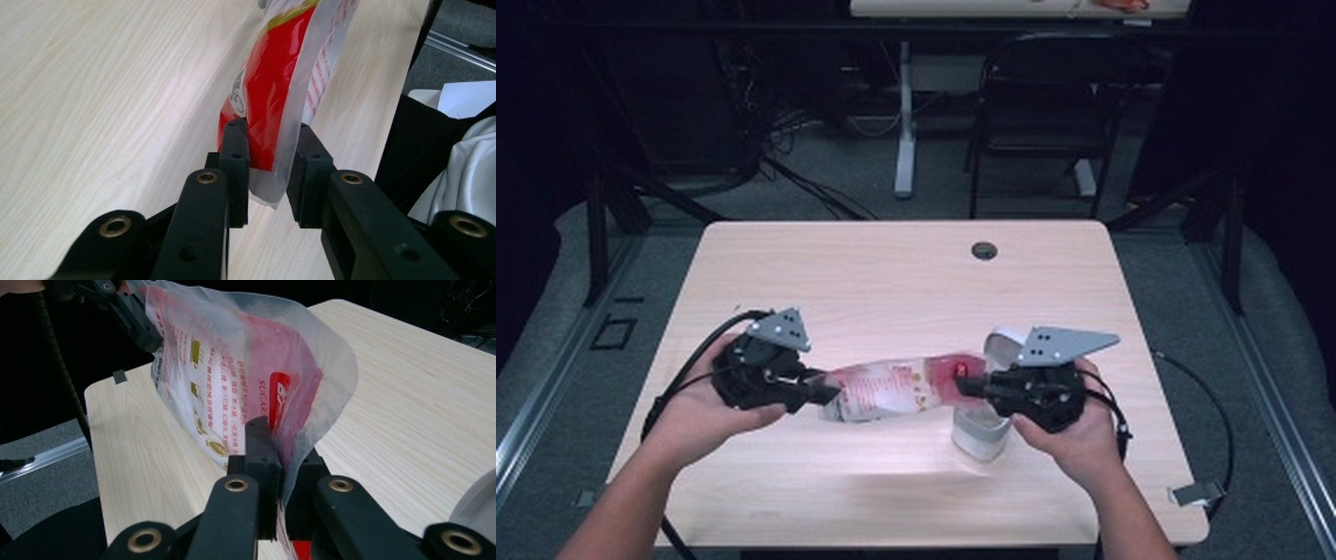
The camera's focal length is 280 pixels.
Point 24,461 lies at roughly 48.3 inches from the camera.
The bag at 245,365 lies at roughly 5.0 inches from the camera.
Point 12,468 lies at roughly 47.3 inches from the camera.
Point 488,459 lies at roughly 12.0 inches from the camera.
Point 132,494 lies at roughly 12.9 inches from the camera.
